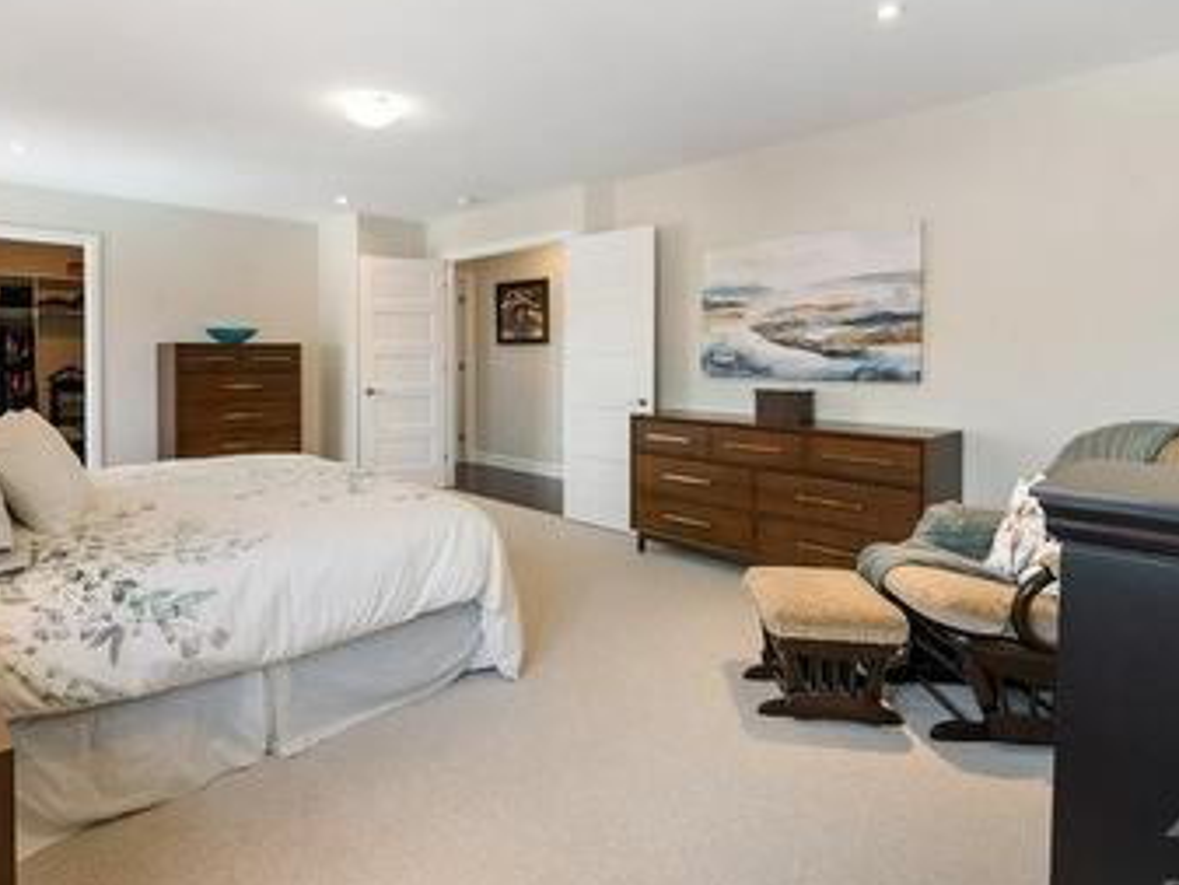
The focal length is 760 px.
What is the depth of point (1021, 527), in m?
2.553
